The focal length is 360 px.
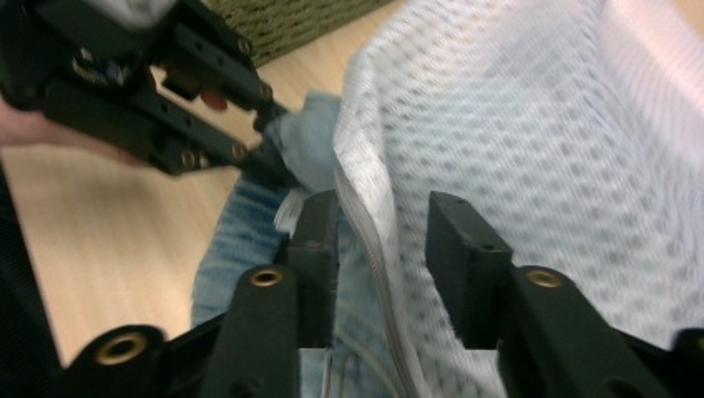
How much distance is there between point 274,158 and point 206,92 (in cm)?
4.7

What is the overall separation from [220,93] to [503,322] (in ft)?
0.53

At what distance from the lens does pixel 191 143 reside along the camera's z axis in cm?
15.1

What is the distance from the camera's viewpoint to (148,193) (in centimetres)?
24.9

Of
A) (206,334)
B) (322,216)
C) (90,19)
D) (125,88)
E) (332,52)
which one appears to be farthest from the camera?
(332,52)

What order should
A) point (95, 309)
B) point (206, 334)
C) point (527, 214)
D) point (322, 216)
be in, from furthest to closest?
1. point (95, 309)
2. point (527, 214)
3. point (322, 216)
4. point (206, 334)

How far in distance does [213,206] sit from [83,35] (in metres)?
0.14

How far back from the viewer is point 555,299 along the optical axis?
0.205 feet

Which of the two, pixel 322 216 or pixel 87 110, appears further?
pixel 87 110

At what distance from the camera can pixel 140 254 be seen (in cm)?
23.1

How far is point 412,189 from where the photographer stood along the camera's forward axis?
0.15m

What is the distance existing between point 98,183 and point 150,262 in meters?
0.07

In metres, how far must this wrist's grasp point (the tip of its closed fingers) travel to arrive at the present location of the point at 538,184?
0.09

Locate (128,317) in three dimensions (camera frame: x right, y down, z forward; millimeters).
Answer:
(-134, 72, 215)

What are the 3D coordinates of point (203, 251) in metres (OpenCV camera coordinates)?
(-0.095, 0.034, 0.231)

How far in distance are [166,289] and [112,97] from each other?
13.3 centimetres

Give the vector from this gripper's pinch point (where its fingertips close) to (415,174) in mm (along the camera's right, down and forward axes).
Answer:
(18, -16, 37)

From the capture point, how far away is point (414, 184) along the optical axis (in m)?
0.15

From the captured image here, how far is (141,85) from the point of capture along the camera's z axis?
0.14 m

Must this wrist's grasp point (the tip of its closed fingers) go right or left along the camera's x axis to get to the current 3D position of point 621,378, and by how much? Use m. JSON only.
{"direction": "right", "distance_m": 0.026}

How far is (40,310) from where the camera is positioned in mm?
246

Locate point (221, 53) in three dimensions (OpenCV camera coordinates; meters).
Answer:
(-0.059, -0.066, 0.163)

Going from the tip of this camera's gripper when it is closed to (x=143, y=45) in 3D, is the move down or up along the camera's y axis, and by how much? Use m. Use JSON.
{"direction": "up", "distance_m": 0.063}

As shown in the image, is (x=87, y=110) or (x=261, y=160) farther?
(x=261, y=160)

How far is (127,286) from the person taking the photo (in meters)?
0.22

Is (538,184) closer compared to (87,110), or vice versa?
(87,110)

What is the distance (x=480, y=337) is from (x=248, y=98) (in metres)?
0.15
